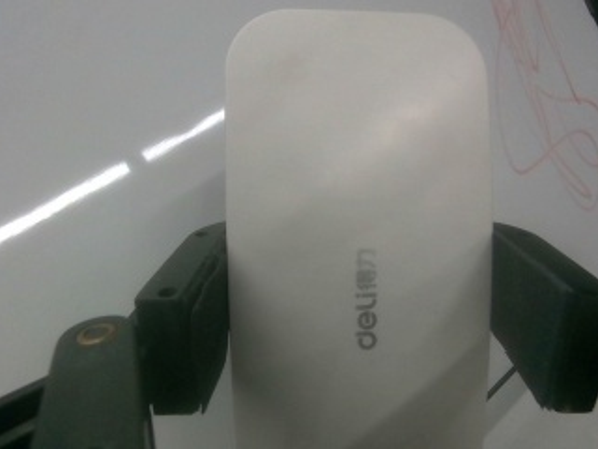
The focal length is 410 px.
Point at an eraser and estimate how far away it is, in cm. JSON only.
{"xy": [357, 244], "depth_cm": 8.8}
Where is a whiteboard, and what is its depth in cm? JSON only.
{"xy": [62, 141], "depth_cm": 14.3}
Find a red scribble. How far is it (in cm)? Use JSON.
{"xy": [554, 103], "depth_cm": 23.7}
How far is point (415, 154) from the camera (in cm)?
9.0
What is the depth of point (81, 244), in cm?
14.2
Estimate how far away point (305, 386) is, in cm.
8.8
